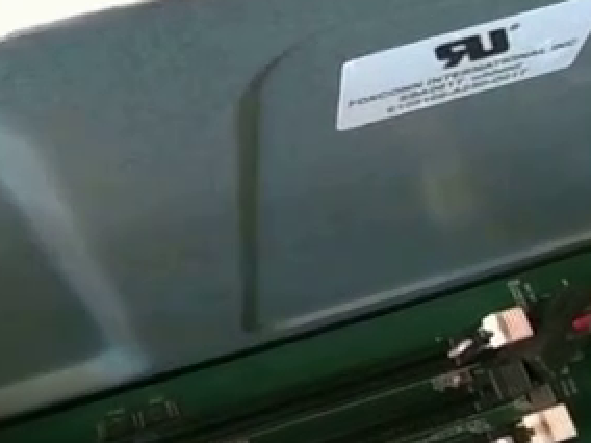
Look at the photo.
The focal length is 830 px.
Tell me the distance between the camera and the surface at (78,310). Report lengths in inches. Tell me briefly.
Roughly 5.2 in from the viewpoint.
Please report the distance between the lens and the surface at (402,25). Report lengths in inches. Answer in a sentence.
The camera is 3.1 in from the surface at (402,25).
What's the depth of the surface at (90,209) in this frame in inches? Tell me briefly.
Roughly 3.8 in from the viewpoint.
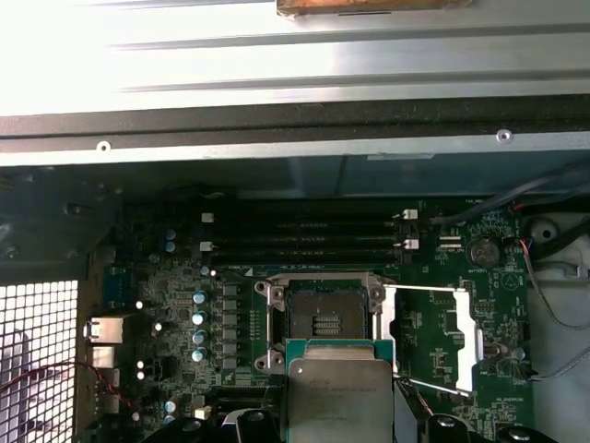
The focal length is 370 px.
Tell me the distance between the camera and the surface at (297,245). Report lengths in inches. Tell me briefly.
Roughly 10.5 in from the viewpoint.
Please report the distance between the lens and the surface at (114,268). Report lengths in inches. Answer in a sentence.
The camera is 10.6 in from the surface at (114,268).
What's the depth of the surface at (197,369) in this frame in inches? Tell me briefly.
Roughly 10.5 in from the viewpoint.
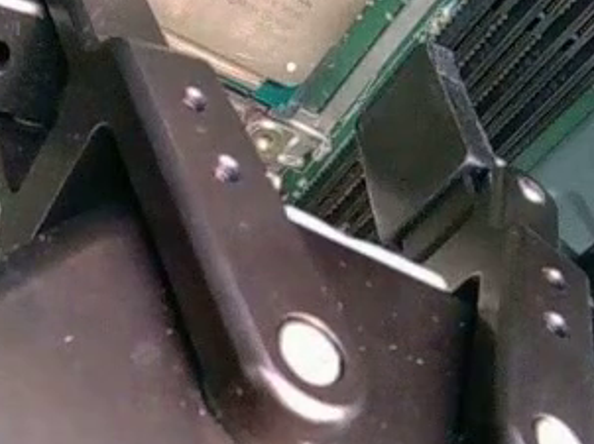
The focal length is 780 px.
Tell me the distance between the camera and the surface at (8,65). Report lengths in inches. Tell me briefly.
Roughly 4.6 in from the viewpoint.
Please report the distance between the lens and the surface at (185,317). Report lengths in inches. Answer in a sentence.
The camera is 3.0 in from the surface at (185,317).
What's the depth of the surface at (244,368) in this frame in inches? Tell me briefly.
Roughly 2.8 in from the viewpoint.
